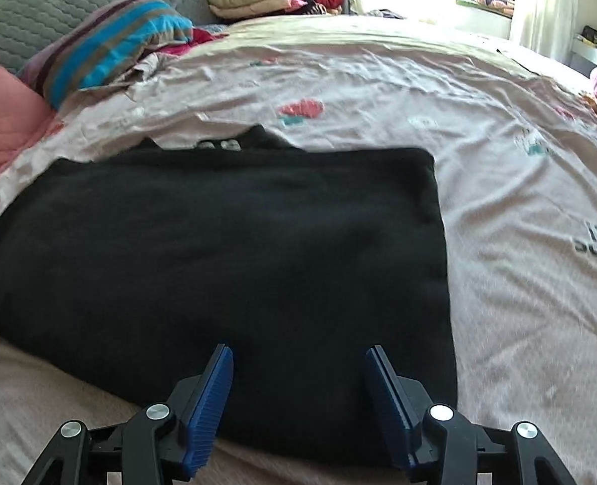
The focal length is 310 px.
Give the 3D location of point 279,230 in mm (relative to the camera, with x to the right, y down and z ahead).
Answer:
(-11, -7, 179)

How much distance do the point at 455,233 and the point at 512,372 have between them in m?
0.105

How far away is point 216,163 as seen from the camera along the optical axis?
25.6 centimetres

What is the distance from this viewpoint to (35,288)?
152 mm

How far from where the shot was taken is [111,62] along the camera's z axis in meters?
0.591

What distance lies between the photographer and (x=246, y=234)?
0.580ft

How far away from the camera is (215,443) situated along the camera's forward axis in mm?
108

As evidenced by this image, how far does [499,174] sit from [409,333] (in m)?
0.211

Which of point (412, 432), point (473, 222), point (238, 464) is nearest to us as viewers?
point (412, 432)

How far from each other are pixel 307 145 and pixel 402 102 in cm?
16.5

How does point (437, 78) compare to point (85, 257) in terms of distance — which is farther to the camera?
point (437, 78)

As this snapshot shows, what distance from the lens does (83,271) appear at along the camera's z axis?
16.5cm

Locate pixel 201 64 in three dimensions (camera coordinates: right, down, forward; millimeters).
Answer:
(-210, -398, 572)

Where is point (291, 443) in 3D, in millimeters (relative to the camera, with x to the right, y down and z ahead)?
(-3, 80, 104)

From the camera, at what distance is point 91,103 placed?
21.12 inches

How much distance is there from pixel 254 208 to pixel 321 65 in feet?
1.327

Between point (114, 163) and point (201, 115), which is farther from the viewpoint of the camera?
point (201, 115)

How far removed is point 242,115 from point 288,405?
0.337 metres

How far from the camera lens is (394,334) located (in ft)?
0.417

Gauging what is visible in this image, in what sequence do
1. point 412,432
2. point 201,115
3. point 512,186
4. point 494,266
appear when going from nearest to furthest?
1. point 412,432
2. point 494,266
3. point 512,186
4. point 201,115

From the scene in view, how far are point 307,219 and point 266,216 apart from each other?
0.082ft

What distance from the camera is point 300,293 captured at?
146 millimetres

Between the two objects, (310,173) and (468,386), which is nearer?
(468,386)
